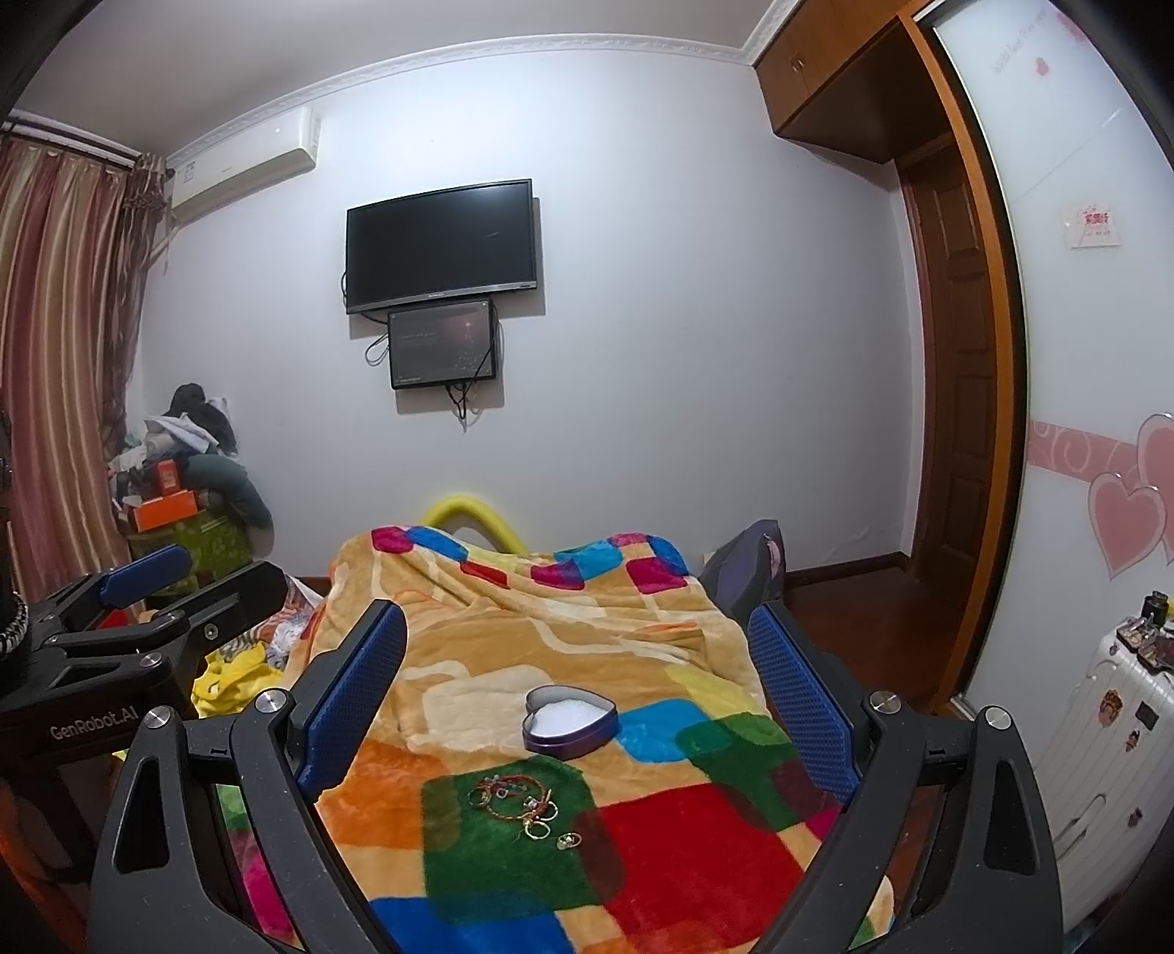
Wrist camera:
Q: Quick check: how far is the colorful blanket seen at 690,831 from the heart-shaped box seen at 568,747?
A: Measured point to point, the colorful blanket seen at 690,831 and the heart-shaped box seen at 568,747 are 0.149m apart.
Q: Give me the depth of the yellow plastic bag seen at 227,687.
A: Relative to the camera, the yellow plastic bag seen at 227,687 sits at a depth of 0.522m.
